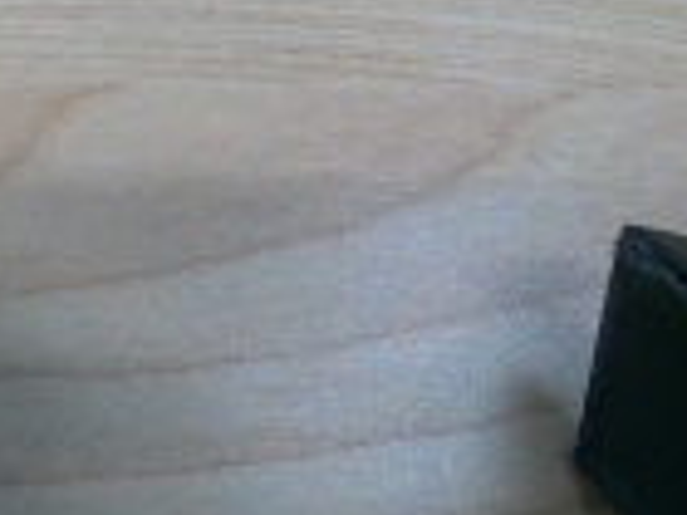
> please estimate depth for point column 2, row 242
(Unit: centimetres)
Approximately 11.0 cm
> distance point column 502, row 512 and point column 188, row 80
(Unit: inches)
Approximately 2.3 in
